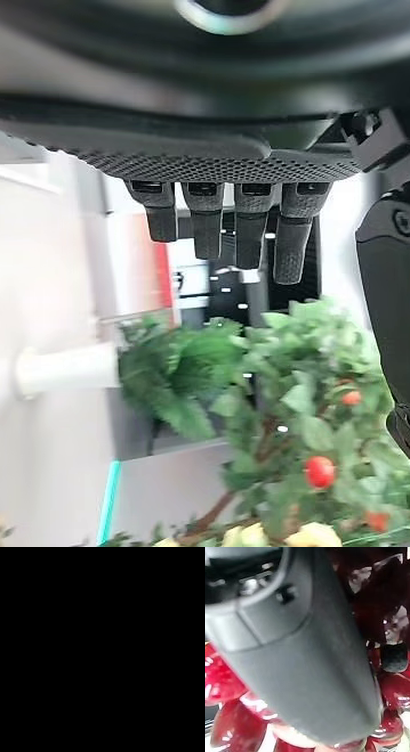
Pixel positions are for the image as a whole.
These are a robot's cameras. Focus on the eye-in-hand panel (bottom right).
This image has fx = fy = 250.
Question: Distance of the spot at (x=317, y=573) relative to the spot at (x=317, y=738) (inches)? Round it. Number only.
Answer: 2

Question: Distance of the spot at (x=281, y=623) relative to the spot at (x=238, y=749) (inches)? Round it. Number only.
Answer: 3

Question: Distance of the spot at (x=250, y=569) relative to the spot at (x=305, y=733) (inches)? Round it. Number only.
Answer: 2

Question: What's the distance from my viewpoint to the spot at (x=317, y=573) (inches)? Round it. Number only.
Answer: 2

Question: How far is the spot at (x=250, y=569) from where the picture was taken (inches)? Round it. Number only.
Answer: 2

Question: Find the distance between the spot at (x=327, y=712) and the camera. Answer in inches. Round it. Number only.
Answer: 3

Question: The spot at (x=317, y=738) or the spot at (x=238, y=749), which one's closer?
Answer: spot at (x=317, y=738)

